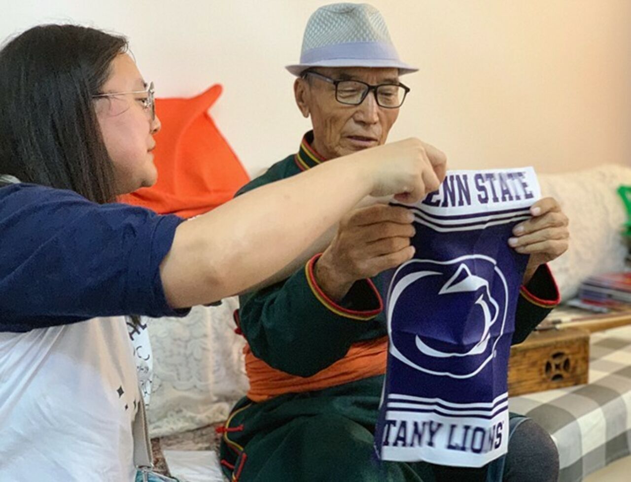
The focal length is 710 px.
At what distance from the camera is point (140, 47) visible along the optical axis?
187 centimetres

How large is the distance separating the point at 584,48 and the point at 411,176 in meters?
2.73

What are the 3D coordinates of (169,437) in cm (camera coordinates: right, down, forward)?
(-33, 45, 162)

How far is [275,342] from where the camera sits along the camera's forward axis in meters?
1.12

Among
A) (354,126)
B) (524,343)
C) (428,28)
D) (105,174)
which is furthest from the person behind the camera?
(428,28)

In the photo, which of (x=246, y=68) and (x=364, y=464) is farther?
(x=246, y=68)

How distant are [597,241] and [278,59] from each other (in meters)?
1.47

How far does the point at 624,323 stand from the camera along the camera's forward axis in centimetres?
235

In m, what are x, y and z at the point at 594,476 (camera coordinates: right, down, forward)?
(0.72, 0.61, 1.83)

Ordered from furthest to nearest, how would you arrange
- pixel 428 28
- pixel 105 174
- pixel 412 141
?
pixel 428 28
pixel 105 174
pixel 412 141

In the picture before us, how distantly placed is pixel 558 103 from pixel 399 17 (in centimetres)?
103

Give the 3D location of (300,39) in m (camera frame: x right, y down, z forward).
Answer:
(-0.05, -0.61, 2.16)

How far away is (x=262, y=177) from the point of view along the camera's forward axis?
55.9 inches

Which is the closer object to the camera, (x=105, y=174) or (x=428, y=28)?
(x=105, y=174)

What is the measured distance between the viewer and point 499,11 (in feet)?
8.94

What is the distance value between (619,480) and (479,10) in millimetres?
1696

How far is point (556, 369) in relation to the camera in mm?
1759

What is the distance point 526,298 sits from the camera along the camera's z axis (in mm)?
1196

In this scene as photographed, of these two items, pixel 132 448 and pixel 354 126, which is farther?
pixel 354 126

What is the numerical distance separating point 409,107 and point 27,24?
4.19 feet

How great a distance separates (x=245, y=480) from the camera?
1178 millimetres

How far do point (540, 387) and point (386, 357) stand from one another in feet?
2.08

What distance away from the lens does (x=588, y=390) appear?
1.76 m
